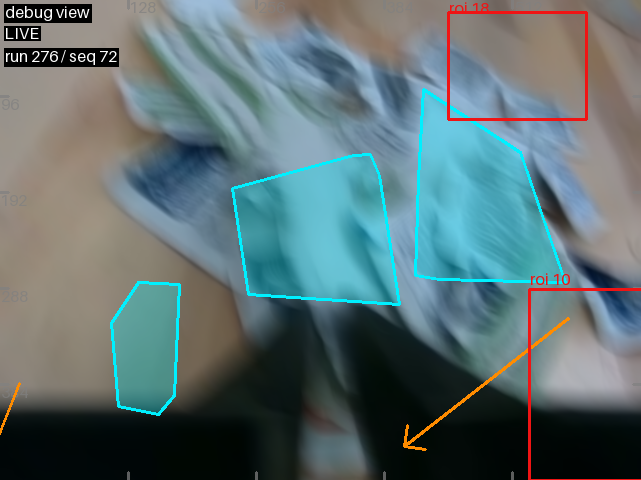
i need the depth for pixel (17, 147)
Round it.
12 centimetres
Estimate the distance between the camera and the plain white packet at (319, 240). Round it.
12 centimetres
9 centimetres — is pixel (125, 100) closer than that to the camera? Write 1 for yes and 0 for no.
0
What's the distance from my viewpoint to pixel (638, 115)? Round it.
32 centimetres
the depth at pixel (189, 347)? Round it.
11 centimetres
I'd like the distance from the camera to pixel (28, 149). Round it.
12 centimetres
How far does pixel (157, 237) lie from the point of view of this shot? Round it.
13 centimetres
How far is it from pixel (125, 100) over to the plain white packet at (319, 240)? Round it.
9 centimetres
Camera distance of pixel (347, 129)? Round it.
18 centimetres
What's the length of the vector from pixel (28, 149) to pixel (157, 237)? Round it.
5 centimetres
